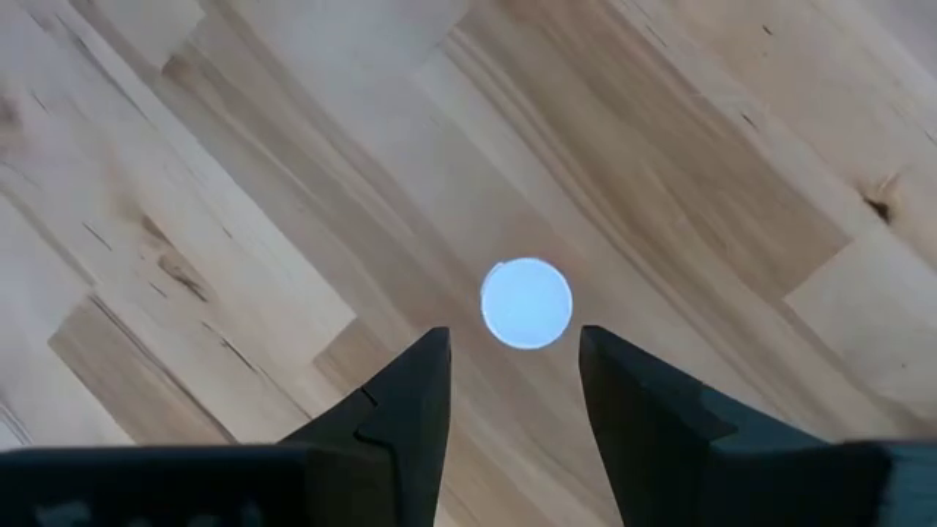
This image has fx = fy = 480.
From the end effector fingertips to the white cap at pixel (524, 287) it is 3 centimetres.
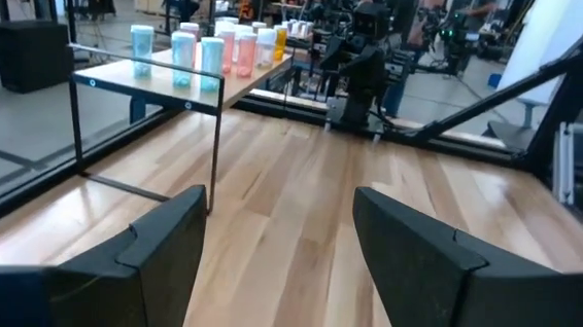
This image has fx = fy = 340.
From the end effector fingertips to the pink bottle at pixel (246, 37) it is 39 centimetres.
